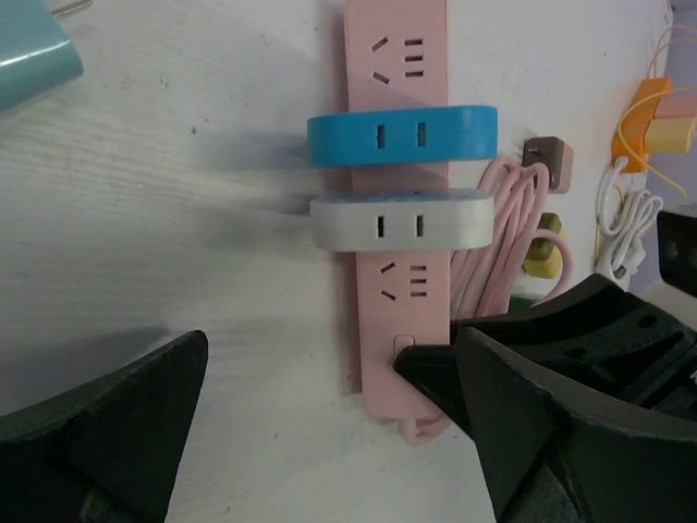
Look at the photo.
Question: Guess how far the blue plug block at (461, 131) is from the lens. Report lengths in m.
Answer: 0.131 m

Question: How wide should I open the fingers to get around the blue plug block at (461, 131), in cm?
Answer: 1.6 cm

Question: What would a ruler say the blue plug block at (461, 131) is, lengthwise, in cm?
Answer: 6.2 cm

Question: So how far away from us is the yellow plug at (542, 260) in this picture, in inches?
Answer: 13.3 in

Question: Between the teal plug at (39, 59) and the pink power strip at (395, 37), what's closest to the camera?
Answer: the teal plug

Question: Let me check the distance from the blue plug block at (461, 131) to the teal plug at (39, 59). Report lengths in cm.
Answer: 11.3 cm

